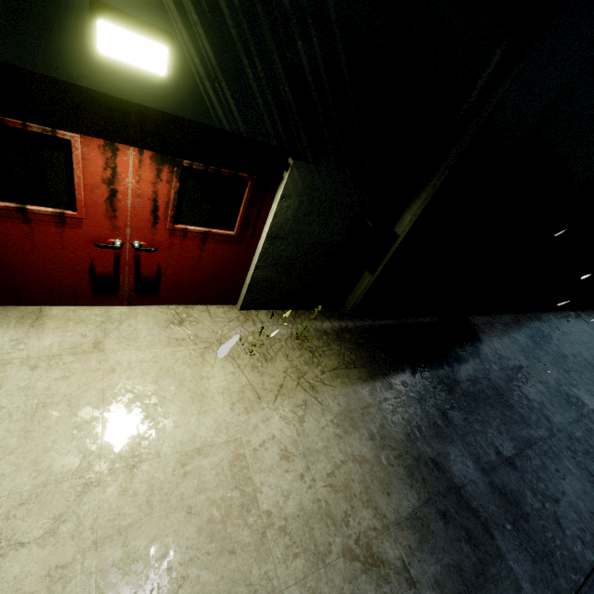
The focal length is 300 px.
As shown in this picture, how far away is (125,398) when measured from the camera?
3.00 meters

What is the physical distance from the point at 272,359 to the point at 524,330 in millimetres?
7658

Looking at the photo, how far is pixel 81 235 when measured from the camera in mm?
3000

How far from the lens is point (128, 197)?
9.57 feet

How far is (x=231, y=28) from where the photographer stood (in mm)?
2248

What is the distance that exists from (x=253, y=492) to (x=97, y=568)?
1228mm

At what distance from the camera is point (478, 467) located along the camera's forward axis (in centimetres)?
404

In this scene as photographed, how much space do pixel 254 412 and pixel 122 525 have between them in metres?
1.47

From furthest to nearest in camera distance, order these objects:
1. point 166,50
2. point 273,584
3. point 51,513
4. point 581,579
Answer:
point 581,579
point 273,584
point 51,513
point 166,50

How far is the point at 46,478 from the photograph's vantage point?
7.69 ft

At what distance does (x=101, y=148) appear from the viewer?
2.56 metres

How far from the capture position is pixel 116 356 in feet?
10.8

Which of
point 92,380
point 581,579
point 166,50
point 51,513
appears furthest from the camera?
point 581,579

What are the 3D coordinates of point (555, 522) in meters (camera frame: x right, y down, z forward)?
(3.35, 2.92, 3.85)

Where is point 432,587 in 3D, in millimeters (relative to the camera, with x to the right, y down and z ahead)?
(1267, 2722, 2787)

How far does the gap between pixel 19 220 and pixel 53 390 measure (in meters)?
1.60

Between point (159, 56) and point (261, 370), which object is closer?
point (159, 56)

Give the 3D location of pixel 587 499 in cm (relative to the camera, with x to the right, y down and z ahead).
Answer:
(426, 297, 435)

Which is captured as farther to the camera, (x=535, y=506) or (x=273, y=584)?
(x=535, y=506)

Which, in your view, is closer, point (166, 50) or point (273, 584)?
point (166, 50)

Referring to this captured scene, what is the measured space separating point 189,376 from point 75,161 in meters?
2.35

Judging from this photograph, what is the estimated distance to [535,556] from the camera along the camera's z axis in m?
3.40

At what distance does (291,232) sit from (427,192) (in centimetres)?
194
